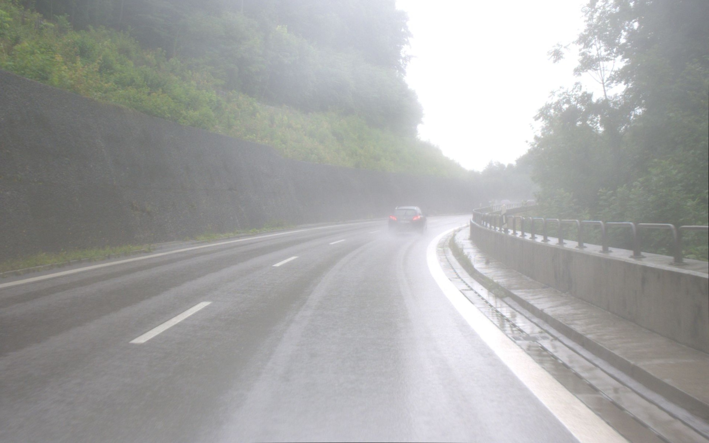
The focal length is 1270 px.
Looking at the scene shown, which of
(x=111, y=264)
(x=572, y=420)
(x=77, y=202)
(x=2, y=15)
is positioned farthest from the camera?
(x=2, y=15)

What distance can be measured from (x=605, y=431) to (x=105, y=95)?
36642 mm

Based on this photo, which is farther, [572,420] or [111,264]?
[111,264]

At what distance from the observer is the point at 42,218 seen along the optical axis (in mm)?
30956

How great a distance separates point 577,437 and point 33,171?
987 inches

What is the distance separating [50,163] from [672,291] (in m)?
23.1

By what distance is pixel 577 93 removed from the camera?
43.4 m

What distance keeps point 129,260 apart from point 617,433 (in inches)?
992

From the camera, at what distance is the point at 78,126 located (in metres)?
37.5

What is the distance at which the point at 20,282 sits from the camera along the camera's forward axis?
2344 cm

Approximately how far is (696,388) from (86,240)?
26.5m

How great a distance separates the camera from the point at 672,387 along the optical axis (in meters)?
9.92

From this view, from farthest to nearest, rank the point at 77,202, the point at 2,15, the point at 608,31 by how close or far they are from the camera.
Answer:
the point at 2,15 → the point at 608,31 → the point at 77,202

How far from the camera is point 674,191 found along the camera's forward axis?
33815mm

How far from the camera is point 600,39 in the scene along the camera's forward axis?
42.3m

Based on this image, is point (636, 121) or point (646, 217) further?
point (636, 121)

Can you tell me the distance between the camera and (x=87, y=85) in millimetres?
42712

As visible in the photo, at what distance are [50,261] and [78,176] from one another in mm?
7705

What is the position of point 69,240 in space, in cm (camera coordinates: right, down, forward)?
(-723, 58, 3231)

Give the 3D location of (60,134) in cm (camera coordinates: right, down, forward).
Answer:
(-810, -228, 3505)

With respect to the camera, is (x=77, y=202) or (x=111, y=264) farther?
(x=77, y=202)

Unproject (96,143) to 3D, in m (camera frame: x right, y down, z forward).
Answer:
(-7.89, -2.24, 38.99)

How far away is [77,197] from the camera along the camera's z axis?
3472 cm
